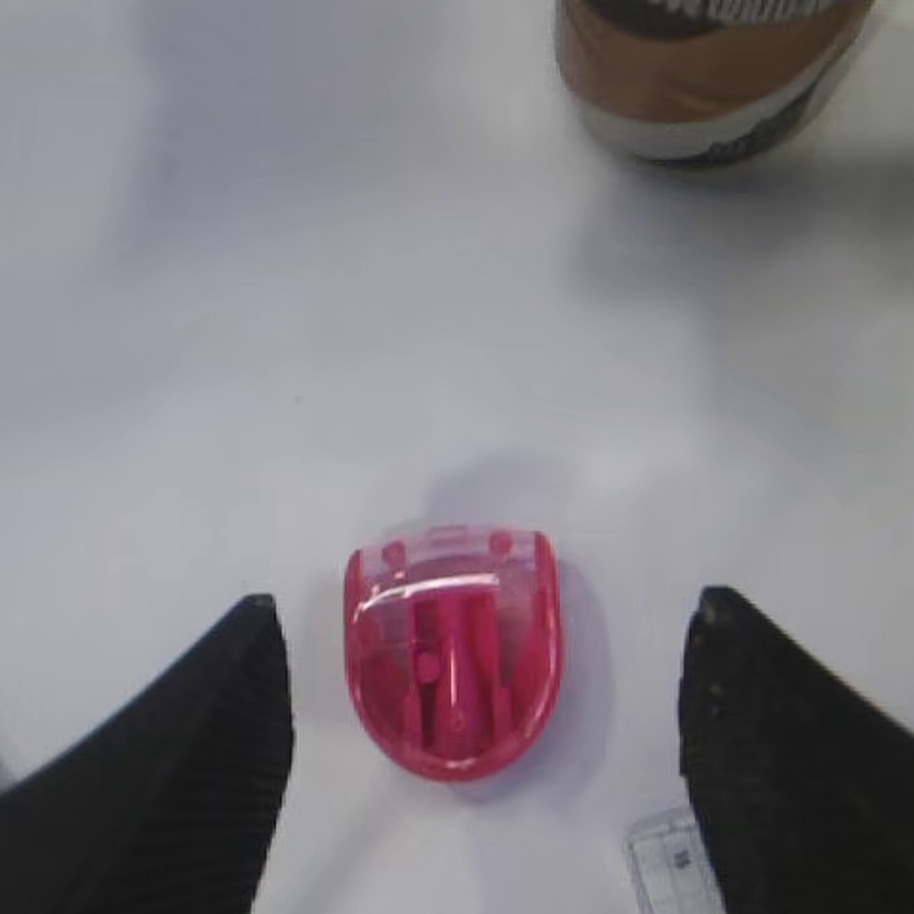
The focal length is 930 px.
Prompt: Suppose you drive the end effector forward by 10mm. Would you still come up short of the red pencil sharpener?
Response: Yes.

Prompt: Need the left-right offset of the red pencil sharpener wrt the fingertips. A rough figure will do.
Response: 4mm left.

